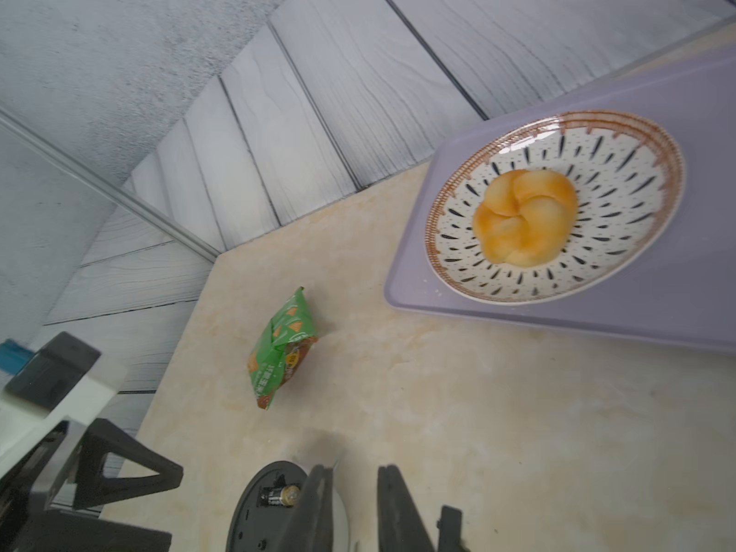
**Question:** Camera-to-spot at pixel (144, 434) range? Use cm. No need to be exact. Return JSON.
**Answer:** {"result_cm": 58}

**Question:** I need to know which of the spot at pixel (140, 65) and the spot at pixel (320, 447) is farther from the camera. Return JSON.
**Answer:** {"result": "spot at pixel (140, 65)"}

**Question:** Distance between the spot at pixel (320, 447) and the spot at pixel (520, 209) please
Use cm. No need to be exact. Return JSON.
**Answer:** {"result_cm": 30}

